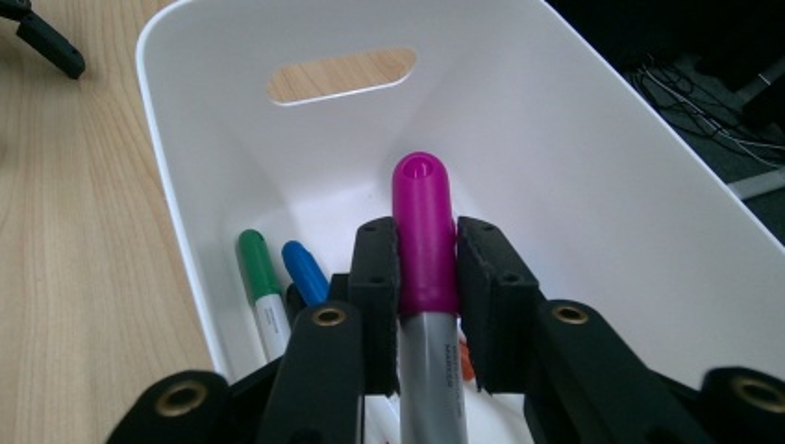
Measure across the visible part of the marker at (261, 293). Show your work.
Real span ≈ 1.9 cm
Edge pixels: (248, 298), (280, 288)
Apparent span = sqrt((280 - 248)^2 + (298 - 288)^2) = 34 px
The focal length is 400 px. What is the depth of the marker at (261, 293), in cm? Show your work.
Depth = focal length * real span / apparent span = 400 * 1.9 / 34 = 22.4 cm
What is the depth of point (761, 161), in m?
1.455
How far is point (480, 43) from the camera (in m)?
0.216
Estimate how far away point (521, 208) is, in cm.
24.6
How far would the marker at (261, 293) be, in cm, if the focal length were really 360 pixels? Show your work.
Depth = focal length * real span / apparent span = 360 * 1.9 / 34 = 20.1 cm
